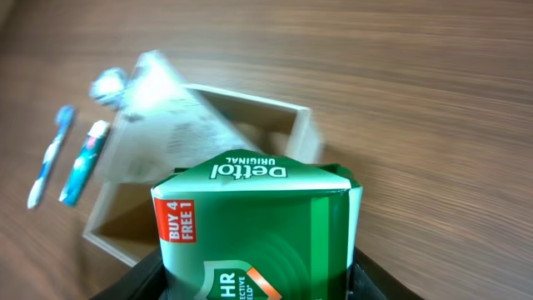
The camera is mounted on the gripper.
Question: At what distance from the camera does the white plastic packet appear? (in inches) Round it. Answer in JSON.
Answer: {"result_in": 7}

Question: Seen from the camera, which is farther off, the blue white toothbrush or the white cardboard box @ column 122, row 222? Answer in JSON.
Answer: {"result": "blue white toothbrush"}

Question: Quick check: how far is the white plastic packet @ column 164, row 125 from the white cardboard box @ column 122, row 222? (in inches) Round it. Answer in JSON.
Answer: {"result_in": 8}

